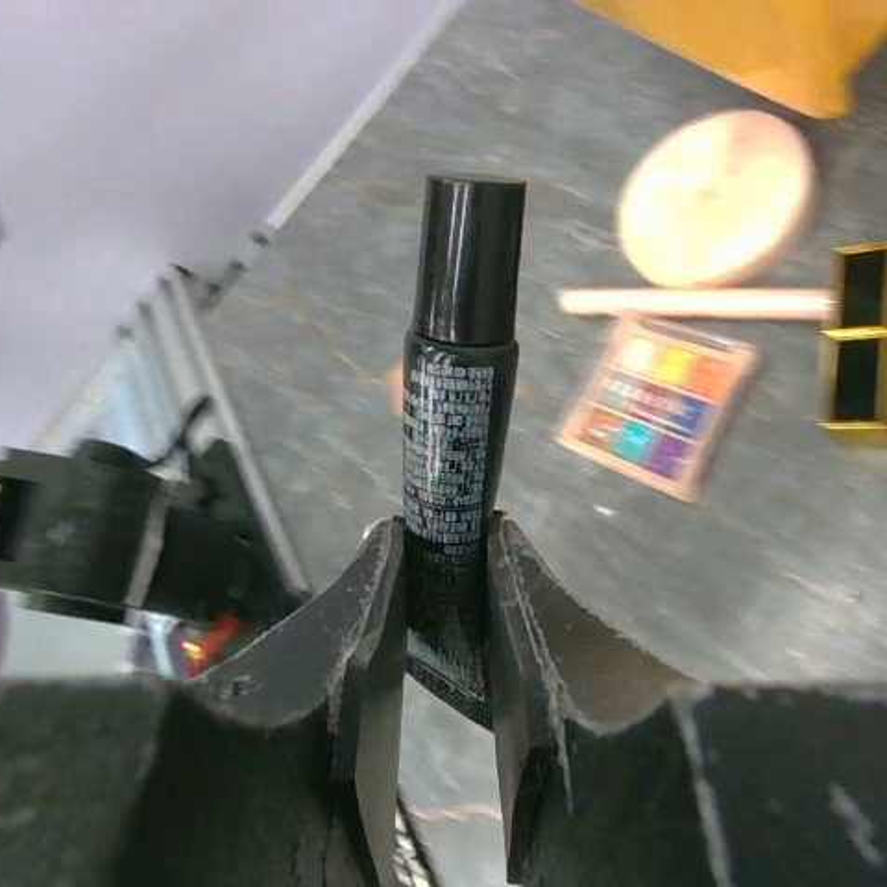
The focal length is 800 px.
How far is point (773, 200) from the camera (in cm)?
34.3
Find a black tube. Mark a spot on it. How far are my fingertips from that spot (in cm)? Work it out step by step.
Where the fingertips would meet: pixel (447, 536), depth ≈ 15.0 cm
Black tube: pixel (462, 350), depth ≈ 12.1 cm
Ahead = object depth - fingertip depth = 12.1 - 15.0 = -2.9 cm
Right of the fingertips ≈ 0.3 cm
Down from the fingertips ≈ -3.1 cm
Total distance = √(ahead² + right² + down²) = √((-2.9)² + 0.3² + (-3.1)²) = 4.3 cm
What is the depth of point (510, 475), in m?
0.397
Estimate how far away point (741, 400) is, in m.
0.336
